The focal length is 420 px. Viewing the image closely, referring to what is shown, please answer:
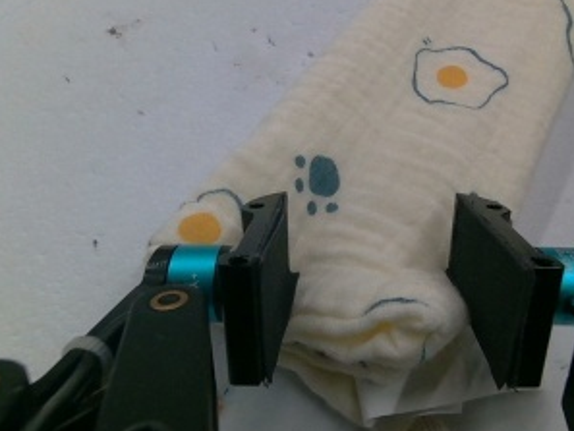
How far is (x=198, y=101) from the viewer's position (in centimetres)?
14.8

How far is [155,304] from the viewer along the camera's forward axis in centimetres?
6.9

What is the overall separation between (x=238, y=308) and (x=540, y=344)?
1.99 inches

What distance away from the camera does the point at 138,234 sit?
12.4cm

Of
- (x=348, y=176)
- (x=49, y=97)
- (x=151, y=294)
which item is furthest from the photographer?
(x=49, y=97)

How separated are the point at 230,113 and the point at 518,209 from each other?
9.6cm

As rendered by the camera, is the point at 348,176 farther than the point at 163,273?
Yes

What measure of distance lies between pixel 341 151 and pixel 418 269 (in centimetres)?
4.1

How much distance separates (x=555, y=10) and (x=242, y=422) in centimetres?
18.7

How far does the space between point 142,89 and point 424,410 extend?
13.3 cm

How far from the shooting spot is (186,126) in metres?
0.143

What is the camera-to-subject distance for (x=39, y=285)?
118mm

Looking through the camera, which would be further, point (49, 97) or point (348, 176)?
point (49, 97)

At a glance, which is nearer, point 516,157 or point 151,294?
point 151,294

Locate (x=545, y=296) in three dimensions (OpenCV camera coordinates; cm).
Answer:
(4.2, 1.3, 6.3)

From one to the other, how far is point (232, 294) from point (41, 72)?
13.2 cm

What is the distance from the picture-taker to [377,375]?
0.084 meters

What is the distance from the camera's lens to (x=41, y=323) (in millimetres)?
113

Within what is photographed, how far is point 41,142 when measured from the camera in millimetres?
141

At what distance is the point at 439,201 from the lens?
0.347 ft

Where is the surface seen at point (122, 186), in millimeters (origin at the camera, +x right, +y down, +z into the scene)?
(-49, -9, 132)

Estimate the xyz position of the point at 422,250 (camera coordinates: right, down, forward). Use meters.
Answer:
(0.032, 0.008, 0.098)

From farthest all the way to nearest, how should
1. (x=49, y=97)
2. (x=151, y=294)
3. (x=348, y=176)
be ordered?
(x=49, y=97)
(x=348, y=176)
(x=151, y=294)
